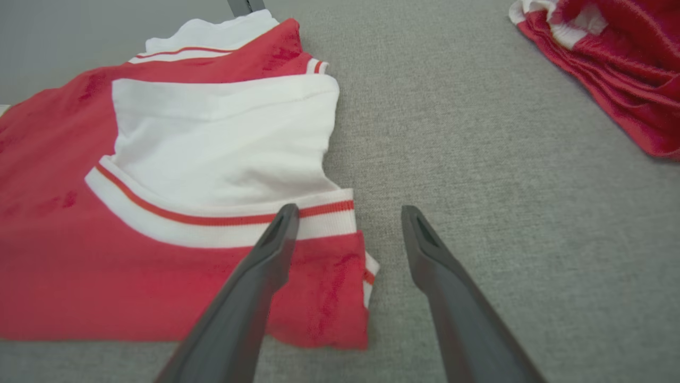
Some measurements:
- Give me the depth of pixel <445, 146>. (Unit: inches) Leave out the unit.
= 5.2
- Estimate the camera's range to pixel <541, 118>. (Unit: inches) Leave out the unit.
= 5.2
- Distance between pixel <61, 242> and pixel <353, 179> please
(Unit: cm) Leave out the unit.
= 15.2
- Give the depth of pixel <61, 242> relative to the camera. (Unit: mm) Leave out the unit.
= 127
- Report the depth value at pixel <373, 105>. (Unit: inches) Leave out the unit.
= 6.2
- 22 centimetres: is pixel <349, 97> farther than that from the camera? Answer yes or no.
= No.
